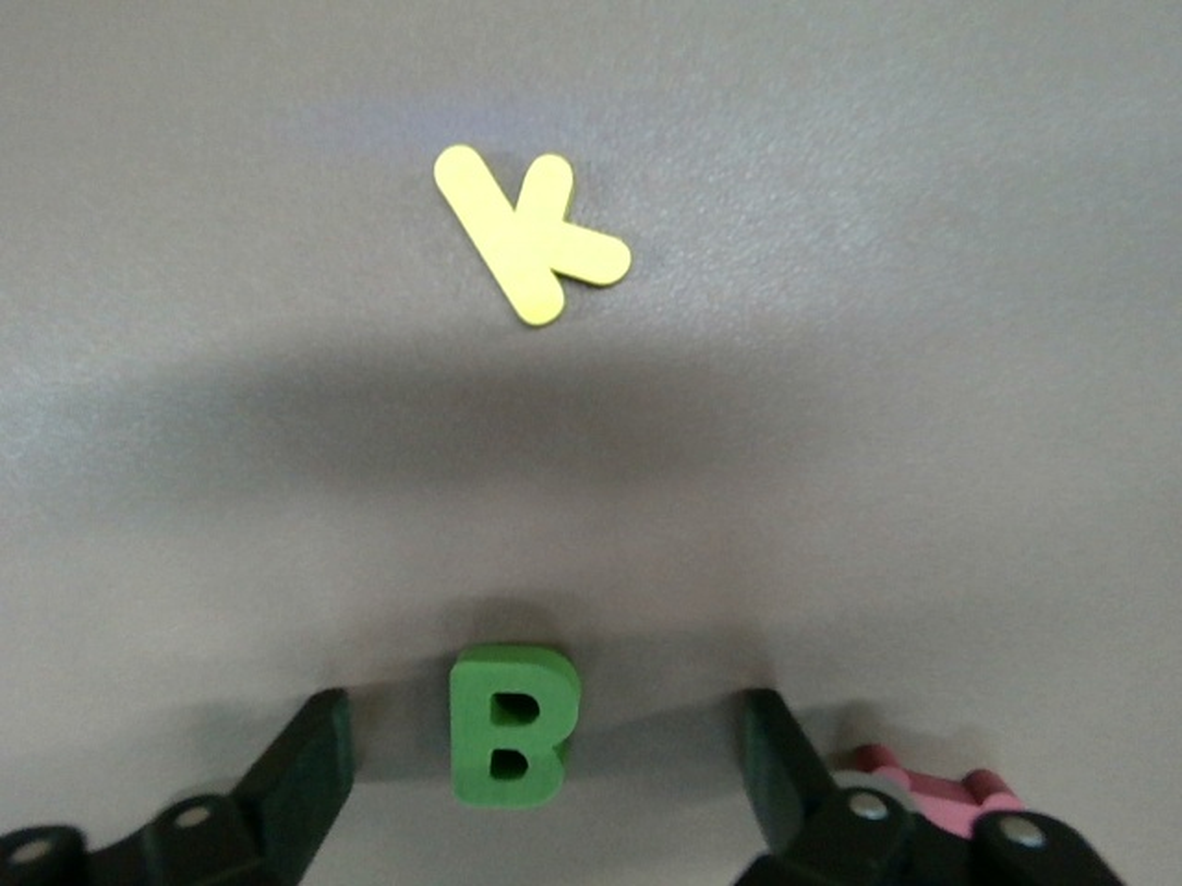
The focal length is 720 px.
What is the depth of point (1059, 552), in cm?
13.6
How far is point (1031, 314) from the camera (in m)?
0.129
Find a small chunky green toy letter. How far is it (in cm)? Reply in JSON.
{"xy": [514, 693], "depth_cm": 14.0}
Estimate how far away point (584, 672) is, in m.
0.142
